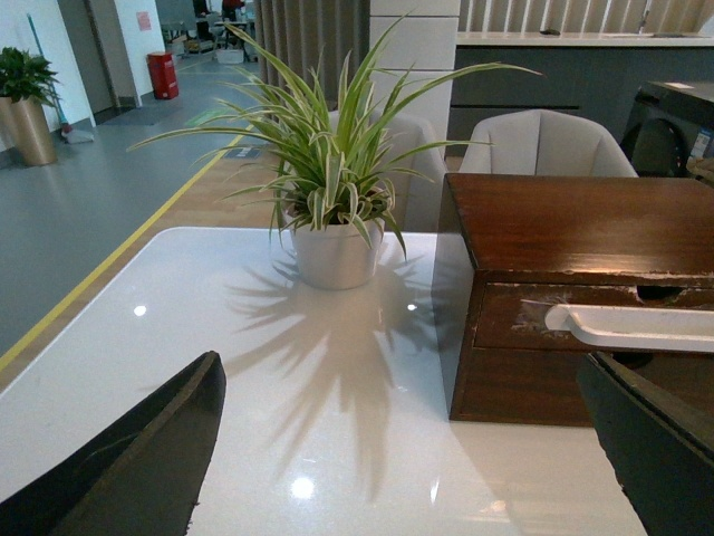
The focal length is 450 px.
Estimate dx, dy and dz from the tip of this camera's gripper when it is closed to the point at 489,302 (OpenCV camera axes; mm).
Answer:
(115, 5, 312)

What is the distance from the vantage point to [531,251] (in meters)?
0.425

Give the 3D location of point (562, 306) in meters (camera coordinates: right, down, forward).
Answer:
(0.191, 0.030, 0.409)

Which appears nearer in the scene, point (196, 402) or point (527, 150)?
point (196, 402)

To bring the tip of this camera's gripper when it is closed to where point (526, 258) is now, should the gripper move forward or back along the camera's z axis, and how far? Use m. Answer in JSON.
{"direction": "forward", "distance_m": 0.311}

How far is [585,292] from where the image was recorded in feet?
1.327

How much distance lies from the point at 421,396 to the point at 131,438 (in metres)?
0.508

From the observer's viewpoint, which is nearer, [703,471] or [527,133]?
[703,471]

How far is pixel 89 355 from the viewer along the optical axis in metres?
0.609

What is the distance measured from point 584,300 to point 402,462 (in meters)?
0.246

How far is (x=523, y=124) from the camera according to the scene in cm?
117.2

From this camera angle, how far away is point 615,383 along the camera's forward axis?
0.290 ft

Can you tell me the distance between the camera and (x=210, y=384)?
0.092 m

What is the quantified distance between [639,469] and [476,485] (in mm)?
413

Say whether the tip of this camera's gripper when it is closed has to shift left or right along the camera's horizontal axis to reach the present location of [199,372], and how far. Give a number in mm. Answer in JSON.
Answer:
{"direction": "left", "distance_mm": 40}

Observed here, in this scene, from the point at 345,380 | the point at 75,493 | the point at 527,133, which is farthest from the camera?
the point at 527,133

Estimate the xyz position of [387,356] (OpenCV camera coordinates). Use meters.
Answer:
(0.044, 0.114, 0.612)

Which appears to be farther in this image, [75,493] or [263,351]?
[263,351]

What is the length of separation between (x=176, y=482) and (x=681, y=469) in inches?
3.42

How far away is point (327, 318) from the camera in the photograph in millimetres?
685

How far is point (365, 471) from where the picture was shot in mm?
461

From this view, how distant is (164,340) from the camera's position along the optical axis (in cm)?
64.0

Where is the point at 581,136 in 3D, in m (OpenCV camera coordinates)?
(0.585, -0.354, 1.144)

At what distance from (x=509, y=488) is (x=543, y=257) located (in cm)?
23.5

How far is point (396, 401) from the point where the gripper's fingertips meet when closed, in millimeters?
462

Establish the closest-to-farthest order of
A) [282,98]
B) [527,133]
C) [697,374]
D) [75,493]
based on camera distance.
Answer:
1. [75,493]
2. [697,374]
3. [282,98]
4. [527,133]

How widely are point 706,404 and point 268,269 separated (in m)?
0.646
